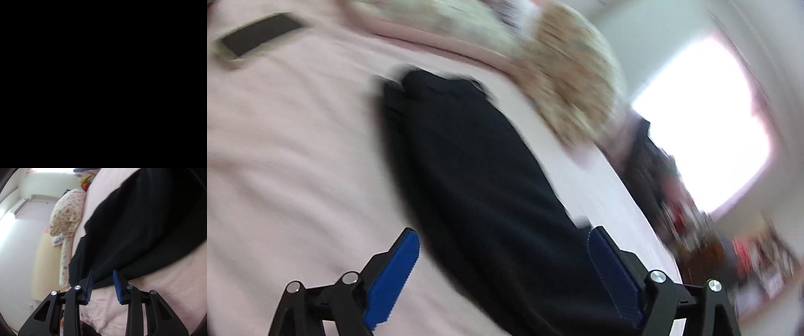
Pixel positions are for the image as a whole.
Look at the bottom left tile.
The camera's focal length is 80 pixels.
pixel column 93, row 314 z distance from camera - 24.8 cm
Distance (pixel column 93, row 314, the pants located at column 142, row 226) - 34.0 cm
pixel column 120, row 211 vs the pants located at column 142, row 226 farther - pixel column 120, row 211
